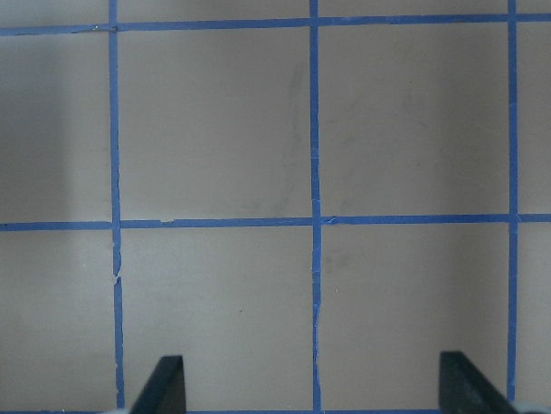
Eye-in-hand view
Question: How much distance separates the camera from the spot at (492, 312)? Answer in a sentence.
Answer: The estimated depth of the spot at (492, 312) from the camera is 0.504 m.

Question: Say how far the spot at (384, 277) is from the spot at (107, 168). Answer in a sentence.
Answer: The estimated distance from the spot at (107, 168) to the spot at (384, 277) is 0.361 m.

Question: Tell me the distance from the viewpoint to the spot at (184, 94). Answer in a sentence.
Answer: The distance from the camera to the spot at (184, 94) comes out to 0.507 m.

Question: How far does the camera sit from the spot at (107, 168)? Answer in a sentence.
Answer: The distance from the camera to the spot at (107, 168) comes out to 0.510 m.

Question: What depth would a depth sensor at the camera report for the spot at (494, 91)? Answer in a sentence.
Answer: Relative to the camera, the spot at (494, 91) sits at a depth of 0.498 m.

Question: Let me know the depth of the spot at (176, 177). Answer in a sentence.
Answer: In this image, the depth of the spot at (176, 177) is roughly 0.509 m.

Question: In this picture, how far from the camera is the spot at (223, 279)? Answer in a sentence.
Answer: In this image, the depth of the spot at (223, 279) is roughly 0.511 m.

